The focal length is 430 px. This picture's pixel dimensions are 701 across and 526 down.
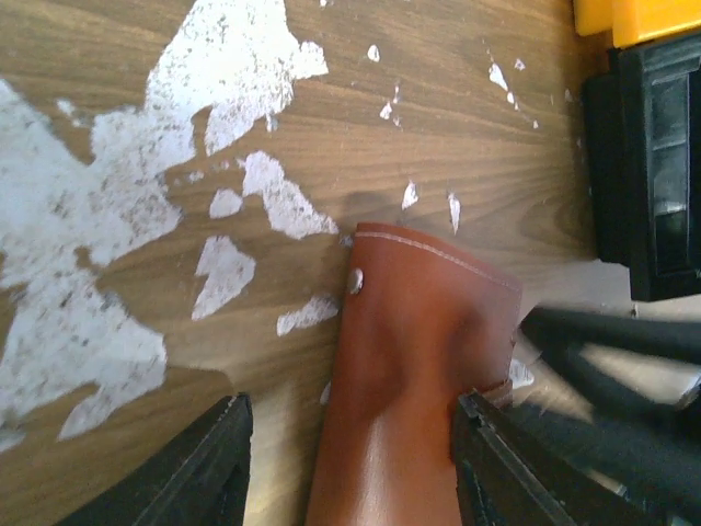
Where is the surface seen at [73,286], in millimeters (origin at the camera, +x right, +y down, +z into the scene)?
(-49, 3, 76)

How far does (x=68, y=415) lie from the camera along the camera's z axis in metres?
0.076

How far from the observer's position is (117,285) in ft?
0.264

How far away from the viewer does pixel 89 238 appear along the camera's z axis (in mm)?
77

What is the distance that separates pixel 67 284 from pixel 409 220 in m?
0.093

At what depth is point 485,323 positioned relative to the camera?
13.0 centimetres

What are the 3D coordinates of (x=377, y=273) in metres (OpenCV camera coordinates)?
(0.007, 0.001, 0.108)

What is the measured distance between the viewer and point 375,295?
108 mm

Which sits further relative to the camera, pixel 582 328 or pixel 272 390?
pixel 582 328

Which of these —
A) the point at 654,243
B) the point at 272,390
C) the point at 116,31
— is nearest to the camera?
the point at 116,31

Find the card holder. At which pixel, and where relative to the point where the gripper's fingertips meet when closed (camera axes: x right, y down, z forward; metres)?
(422, 363), offset (0.019, -0.009, 0.018)

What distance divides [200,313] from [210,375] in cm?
1.4

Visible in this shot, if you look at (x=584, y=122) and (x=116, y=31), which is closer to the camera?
(x=116, y=31)

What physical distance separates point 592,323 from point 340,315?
0.241 ft

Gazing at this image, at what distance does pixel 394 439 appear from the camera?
11.0 cm

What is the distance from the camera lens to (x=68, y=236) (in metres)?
0.075

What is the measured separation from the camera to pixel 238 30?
93 millimetres

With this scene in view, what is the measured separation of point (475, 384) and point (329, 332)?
4.9cm
